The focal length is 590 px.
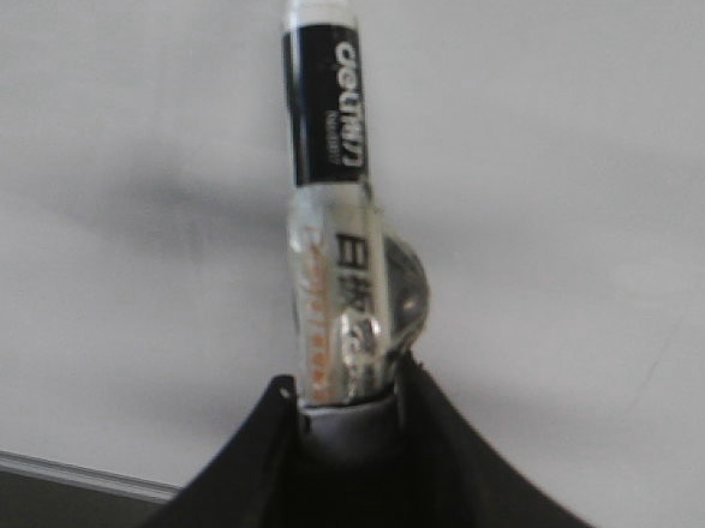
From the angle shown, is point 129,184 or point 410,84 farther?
point 129,184

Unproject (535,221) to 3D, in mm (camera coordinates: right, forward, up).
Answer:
(49, 159, 11)

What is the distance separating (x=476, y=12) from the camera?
0.127 metres

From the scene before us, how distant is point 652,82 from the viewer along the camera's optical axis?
132 mm

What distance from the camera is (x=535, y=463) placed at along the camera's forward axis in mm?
237

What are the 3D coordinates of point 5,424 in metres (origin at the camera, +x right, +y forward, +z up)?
(-0.165, 0.282, -0.076)

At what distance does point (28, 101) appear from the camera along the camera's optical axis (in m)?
0.158

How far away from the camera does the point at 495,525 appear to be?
6.6 centimetres

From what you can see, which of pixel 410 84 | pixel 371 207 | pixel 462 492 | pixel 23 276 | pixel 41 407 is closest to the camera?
pixel 462 492

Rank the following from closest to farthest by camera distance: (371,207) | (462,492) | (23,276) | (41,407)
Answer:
(462,492) < (371,207) < (23,276) < (41,407)

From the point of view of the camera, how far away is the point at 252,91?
0.146 m

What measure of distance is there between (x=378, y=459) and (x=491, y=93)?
0.283 feet

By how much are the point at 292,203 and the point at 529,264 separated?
8.5 cm

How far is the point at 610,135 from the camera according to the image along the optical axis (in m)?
0.141

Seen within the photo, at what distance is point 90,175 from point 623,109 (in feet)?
0.465

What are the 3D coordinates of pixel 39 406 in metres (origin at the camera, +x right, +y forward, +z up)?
(-0.140, 0.264, -0.063)

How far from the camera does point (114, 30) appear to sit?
14.1 cm

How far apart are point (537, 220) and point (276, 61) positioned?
0.258 feet

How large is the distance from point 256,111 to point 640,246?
10.7 centimetres

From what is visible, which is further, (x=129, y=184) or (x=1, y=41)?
(x=129, y=184)

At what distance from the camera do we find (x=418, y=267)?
0.124m

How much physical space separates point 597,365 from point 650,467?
0.064 metres

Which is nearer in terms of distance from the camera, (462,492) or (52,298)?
(462,492)
